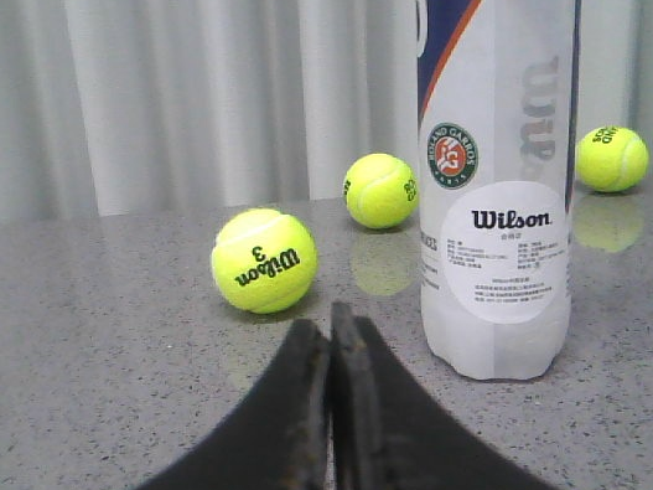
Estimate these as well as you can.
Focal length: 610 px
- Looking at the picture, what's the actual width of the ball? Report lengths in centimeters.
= 6.7
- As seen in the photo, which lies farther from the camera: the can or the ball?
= ball
